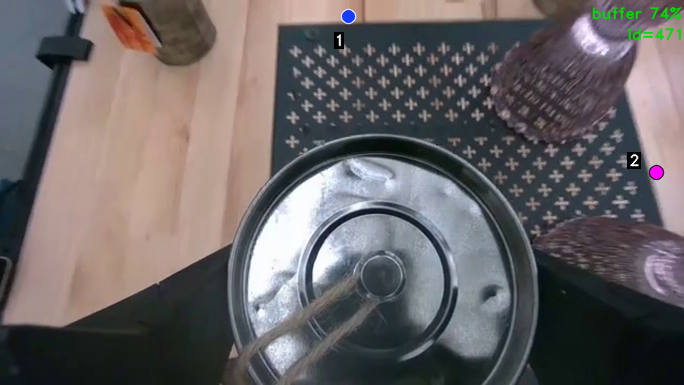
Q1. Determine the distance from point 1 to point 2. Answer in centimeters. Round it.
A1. 36 centimetres

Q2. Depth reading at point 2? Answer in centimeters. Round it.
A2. 34 centimetres

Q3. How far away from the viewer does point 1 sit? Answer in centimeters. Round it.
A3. 40 centimetres

